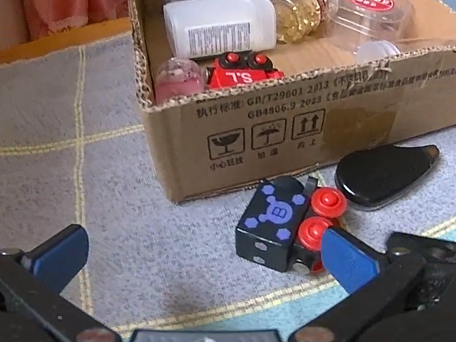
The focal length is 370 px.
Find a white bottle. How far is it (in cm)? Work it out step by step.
Position in the image: (219, 23)
Edges: (166, 31), (275, 18)
Size in pixels = √((275 − 166)² + (31 − 18)²) = 110 px
Actual size ≈ 8.7 cm
Distance from the camera = focal length × actual size ÷ size in pixels = 370 × 8.7 ÷ 110 = 29.3 cm
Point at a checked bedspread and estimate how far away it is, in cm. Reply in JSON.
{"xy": [35, 155], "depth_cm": 26.0}
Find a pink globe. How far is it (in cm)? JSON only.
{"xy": [174, 75], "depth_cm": 24.6}
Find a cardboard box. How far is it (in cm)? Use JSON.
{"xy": [359, 115], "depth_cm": 20.8}
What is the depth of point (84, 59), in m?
0.351
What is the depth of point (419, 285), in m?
0.078
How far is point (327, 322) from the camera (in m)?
0.064
